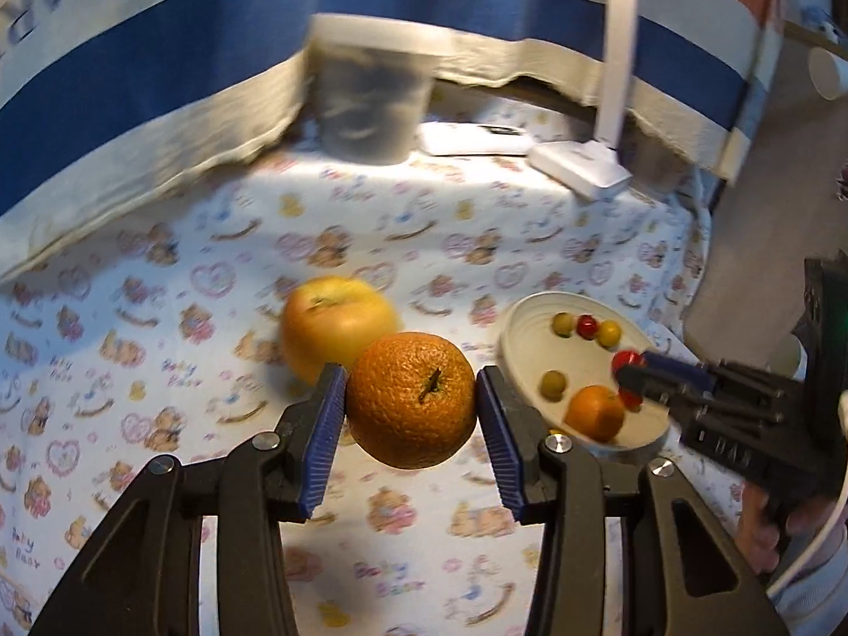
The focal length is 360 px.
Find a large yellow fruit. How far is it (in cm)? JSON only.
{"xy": [332, 315], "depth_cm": 22.9}
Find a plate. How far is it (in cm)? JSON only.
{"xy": [529, 348], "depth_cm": 33.0}
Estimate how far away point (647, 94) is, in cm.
26.5
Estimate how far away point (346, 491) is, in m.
0.203
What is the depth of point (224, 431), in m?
0.216
